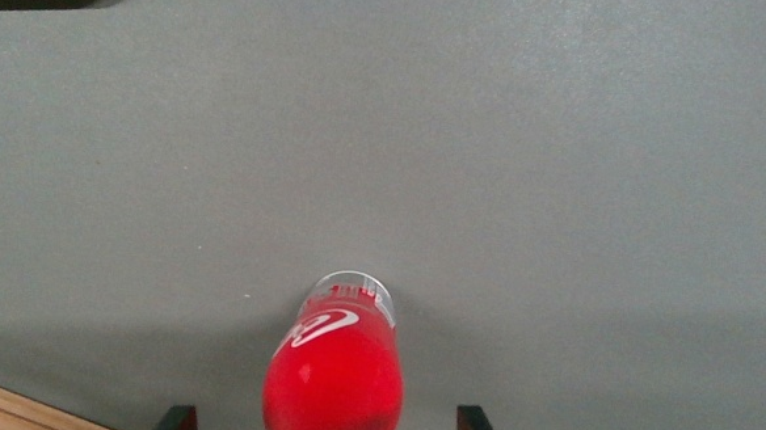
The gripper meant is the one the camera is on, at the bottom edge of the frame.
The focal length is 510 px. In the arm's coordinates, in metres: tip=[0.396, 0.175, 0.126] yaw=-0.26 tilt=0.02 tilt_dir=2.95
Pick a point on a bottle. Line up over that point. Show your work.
Bottle: pixel (333, 380)
Going straight down, the gripper lands at: (320, 420)
Offset right in the picture ≈ 0.002 m
Offset up in the picture ≈ 0.007 m
Picture right, in the arm's axes = (cos(yaw), sin(yaw)) = (cos(-0.26), sin(-0.26)) = (0.966, -0.257)
Picture up, in the arm's axes = (-sin(yaw), cos(yaw)) = (0.257, 0.966)
Move = offset right · picture right + offset up · picture up = 0.002 · (0.966, -0.257) + 0.007 · (0.257, 0.966) = (0.004, 0.006) m
Goal = tip + move = (0.396, 0.175) + (0.004, 0.006) = (0.400, 0.181) m
Length of the move = √(0.004² + 0.006²) = 0.007 m
Lined up already (within 0.02 m)? 0.007 < 0.02, so yes
